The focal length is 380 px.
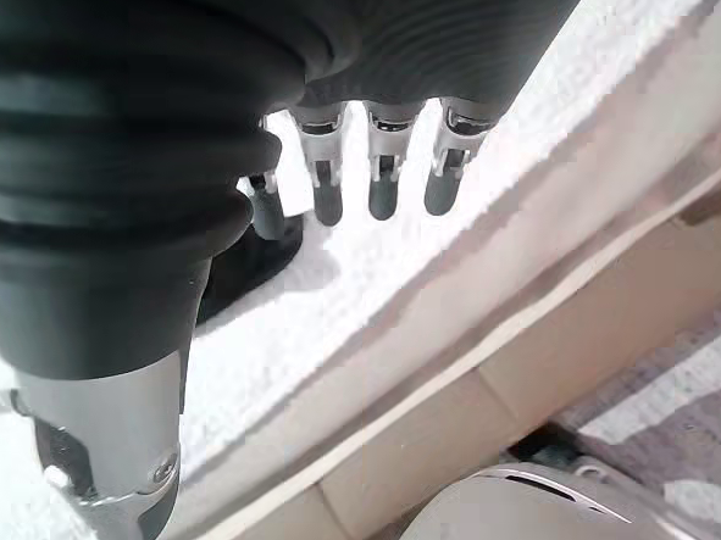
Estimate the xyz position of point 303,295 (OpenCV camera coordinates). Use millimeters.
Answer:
(-46, 20, 307)

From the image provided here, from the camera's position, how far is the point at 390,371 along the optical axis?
0.953ft

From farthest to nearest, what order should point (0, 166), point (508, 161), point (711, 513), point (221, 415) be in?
point (711, 513), point (221, 415), point (508, 161), point (0, 166)

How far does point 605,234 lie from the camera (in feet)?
1.193

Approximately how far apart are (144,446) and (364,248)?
23.5 centimetres

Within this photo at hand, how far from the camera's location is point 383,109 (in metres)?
0.115

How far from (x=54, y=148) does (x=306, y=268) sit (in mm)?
267

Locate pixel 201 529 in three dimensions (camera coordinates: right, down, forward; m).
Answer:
(-0.141, 0.231, 0.331)

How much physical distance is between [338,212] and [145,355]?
0.125m

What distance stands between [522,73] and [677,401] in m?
0.620

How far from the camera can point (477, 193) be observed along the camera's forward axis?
272 mm

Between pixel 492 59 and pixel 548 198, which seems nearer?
pixel 492 59

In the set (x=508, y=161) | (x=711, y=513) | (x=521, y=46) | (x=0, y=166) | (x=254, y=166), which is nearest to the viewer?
(x=0, y=166)

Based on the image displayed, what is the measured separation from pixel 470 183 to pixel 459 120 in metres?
0.156

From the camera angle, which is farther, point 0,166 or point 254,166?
point 254,166

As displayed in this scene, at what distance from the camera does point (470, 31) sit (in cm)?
7.8

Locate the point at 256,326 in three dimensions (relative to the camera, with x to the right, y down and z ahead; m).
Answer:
(-0.088, 0.047, 0.323)

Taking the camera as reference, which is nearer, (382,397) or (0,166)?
(0,166)

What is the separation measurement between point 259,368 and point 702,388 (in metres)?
0.577

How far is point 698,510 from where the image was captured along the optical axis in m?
0.509

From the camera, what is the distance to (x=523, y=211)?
0.283m

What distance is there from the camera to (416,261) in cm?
27.9

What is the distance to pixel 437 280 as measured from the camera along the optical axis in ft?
0.905
